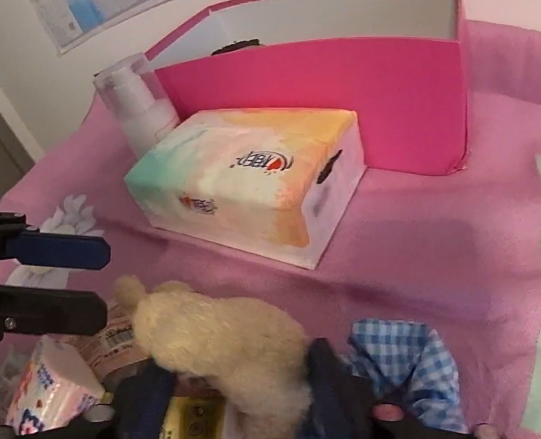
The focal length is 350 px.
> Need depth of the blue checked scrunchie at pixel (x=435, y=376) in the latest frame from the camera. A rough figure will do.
10 centimeters
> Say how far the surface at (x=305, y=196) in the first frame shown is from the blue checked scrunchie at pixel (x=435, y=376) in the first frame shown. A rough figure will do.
9 centimeters
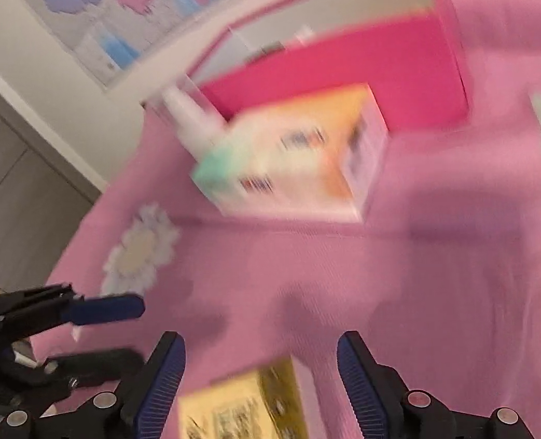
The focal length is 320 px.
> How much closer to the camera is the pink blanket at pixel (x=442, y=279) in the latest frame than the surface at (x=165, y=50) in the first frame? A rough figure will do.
17 centimeters
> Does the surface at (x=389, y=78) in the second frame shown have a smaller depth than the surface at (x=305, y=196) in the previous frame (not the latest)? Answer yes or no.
no
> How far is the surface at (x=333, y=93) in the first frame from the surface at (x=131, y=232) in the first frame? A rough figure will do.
18 centimeters
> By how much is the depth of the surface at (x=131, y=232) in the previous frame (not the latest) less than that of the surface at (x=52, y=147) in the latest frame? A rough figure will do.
97 centimeters
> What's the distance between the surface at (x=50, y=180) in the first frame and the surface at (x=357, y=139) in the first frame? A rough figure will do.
41 centimeters
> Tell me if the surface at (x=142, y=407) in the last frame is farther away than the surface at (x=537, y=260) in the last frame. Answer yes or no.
no
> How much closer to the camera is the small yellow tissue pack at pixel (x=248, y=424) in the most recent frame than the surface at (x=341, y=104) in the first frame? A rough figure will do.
7 centimeters
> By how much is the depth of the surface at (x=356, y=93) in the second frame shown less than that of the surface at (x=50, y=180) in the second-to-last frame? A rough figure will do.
20 centimeters
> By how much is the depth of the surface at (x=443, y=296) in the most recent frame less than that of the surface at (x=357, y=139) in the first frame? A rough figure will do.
6 centimeters
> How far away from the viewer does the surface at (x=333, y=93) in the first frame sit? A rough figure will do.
19 centimeters
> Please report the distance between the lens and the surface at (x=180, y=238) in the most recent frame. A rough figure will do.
31 centimeters
